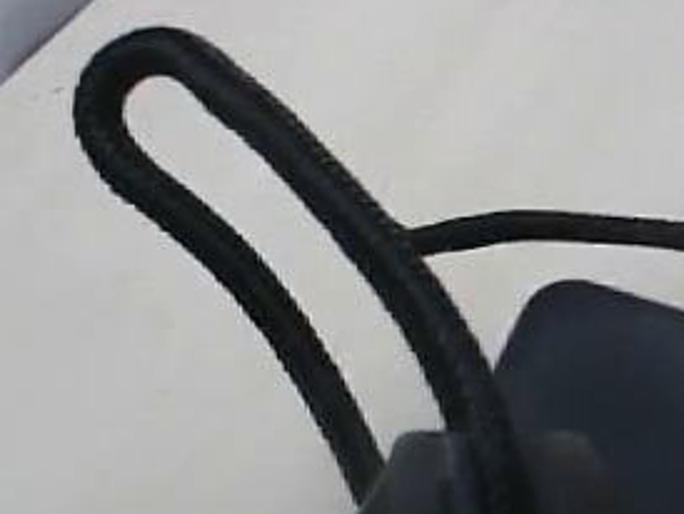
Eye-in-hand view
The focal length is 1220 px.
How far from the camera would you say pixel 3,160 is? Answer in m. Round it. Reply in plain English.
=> Pixel 3,160 sits 0.43 meters from the camera.
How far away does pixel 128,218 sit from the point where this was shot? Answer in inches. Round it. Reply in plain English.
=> From the viewpoint of this photo, pixel 128,218 is 16 inches away.
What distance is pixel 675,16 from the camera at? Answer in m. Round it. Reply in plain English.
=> The range from the camera to pixel 675,16 is 0.43 meters.
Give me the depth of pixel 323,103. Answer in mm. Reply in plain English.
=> From the lens, pixel 323,103 is about 422 millimeters away.
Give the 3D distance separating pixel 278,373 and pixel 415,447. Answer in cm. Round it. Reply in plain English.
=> Straight-line distance, pixel 278,373 to pixel 415,447: 23 centimeters.
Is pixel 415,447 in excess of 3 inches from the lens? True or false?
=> True.
